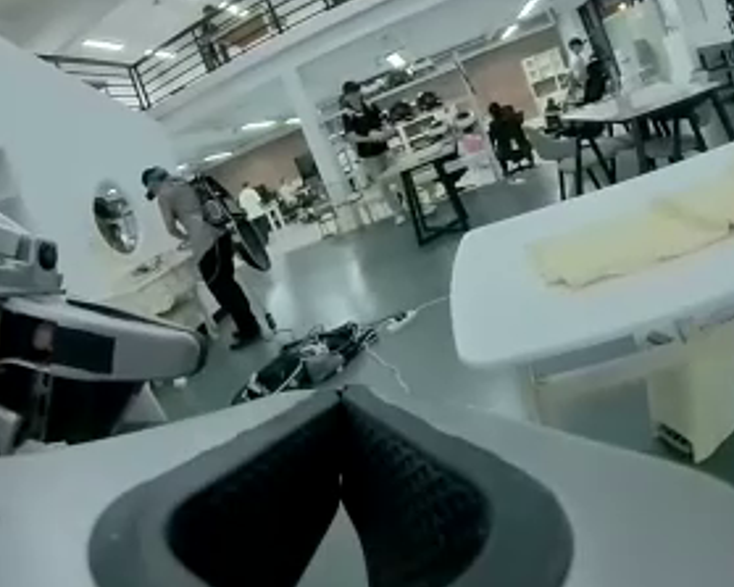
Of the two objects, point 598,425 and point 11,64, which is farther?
point 11,64

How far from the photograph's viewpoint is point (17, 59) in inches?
74.93

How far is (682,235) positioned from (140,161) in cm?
384.6

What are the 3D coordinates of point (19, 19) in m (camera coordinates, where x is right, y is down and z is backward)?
(-6.485, -4.623, -4.625)

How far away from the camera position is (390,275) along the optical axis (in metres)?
3.261

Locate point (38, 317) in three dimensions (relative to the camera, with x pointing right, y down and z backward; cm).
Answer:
(-16.0, 2.0, -16.5)

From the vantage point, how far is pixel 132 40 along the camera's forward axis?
707.2cm

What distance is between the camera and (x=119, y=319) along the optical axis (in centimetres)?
19.5

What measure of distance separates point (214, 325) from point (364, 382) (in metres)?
1.887

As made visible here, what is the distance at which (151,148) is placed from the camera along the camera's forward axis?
3368mm

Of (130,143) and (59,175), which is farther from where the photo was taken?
(130,143)

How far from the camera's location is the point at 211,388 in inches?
99.21

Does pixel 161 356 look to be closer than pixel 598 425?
Yes

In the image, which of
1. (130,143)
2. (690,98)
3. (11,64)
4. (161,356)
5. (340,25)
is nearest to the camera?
(161,356)

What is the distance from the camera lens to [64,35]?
5524 mm

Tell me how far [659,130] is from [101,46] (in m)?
10.099

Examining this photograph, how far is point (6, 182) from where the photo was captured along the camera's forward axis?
1804 mm

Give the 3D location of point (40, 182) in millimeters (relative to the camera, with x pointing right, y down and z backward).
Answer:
(-2136, -609, -2070)

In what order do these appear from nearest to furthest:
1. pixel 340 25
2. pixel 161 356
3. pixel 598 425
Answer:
pixel 161 356, pixel 598 425, pixel 340 25

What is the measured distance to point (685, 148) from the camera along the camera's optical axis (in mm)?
1765

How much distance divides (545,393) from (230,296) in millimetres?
2398

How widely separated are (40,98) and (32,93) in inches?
2.96

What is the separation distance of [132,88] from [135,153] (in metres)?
3.161
